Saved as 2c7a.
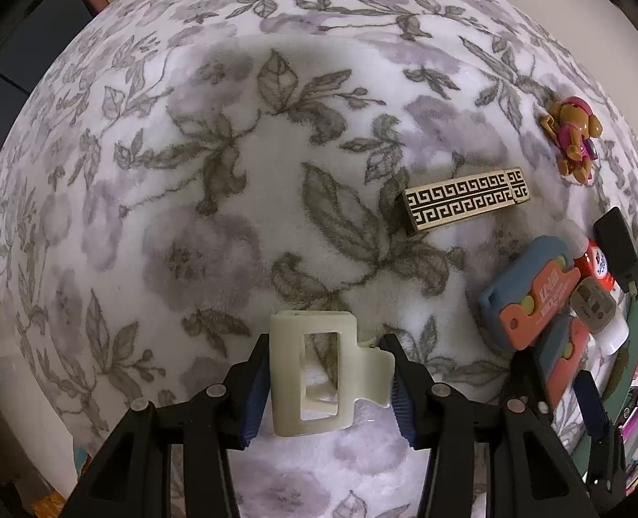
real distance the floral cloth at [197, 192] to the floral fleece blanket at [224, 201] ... 18 mm.
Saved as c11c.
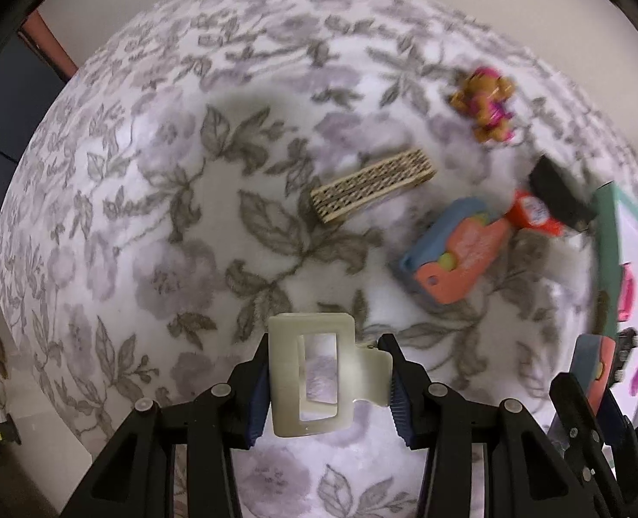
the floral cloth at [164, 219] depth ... 165 mm.
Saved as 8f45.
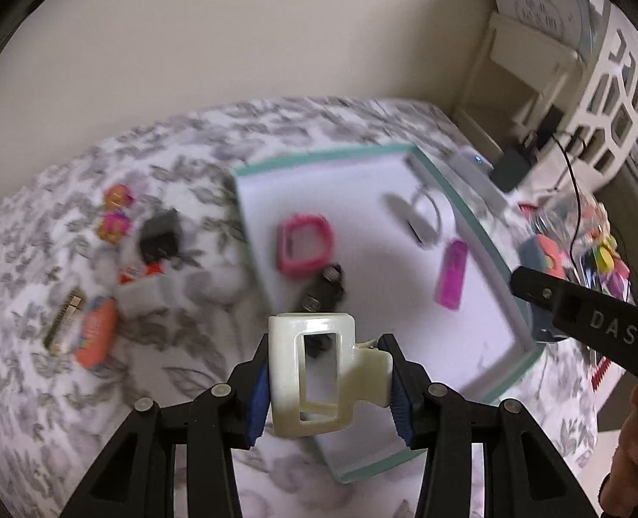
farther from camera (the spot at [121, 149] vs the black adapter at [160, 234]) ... The spot at [121, 149].
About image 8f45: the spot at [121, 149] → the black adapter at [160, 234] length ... 289 mm.
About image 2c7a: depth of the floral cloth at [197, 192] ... 126 mm.
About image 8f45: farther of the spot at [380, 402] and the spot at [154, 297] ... The spot at [154, 297].
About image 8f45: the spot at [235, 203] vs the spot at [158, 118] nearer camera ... The spot at [235, 203].
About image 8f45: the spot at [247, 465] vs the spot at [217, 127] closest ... The spot at [247, 465].
